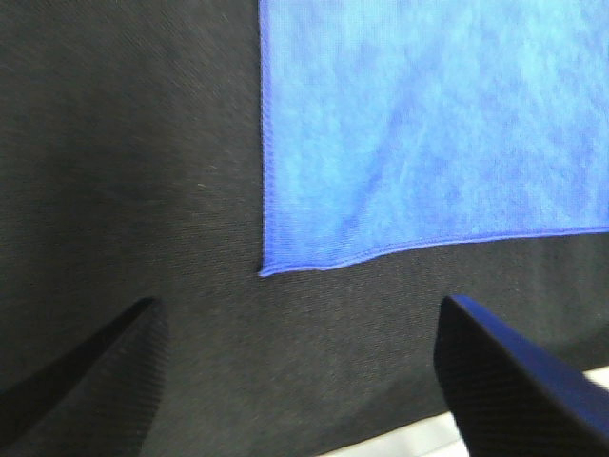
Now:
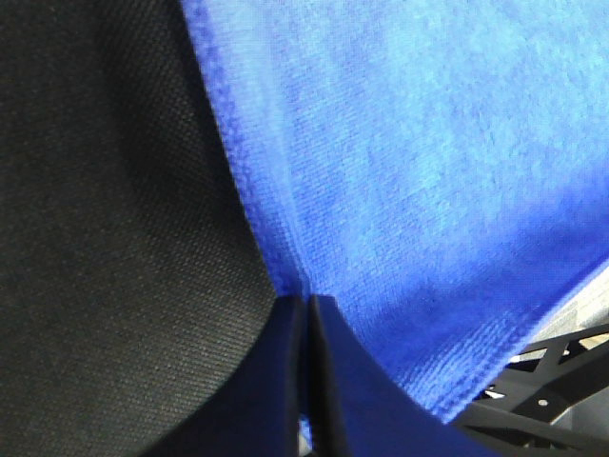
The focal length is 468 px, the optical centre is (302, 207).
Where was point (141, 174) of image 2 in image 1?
[218, 306]
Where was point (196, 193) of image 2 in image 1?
[246, 322]
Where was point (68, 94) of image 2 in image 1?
[193, 256]
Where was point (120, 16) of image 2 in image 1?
[228, 219]
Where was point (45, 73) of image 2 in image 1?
[184, 245]
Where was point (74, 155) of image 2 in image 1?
[187, 290]
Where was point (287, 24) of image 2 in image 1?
[316, 229]
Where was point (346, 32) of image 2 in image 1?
[350, 237]
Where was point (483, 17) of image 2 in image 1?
[441, 235]
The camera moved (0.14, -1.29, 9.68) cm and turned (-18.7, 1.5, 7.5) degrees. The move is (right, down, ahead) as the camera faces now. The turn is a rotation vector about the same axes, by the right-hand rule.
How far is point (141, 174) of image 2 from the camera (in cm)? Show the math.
In image 1: (218, 306)
Lens distortion: small
Corrected for the turn = (218, 306) rotated by (18.7, -1.5, -7.5) degrees = (210, 163)
Parallax in x = 210 - 141 = 69 px
Pixels from centre = 210 - 302 = -92 px
Depth = (focal length * move right - pixels from centre * move ahead) / parallax = (468 * 0.14 - (-92) * 9.68) / 69 = (65.52 - (-890.56)) / 69 = 956.08 / 69 = 13.9 cm
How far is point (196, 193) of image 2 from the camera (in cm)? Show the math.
In image 1: (246, 322)
Lens distortion: small
Corrected for the turn = (246, 322) rotated by (18.7, -1.5, -7.5) degrees = (240, 174)
Parallax in x = 240 - 196 = 44 px
Pixels from centre = 240 - 302 = -62 px
Depth = (focal length * move right - pixels from centre * move ahead) / parallax = (468 * 0.14 - (-62) * 9.68) / 44 = (65.52 - (-600.16)) / 44 = 665.68 / 44 = 15.1 cm
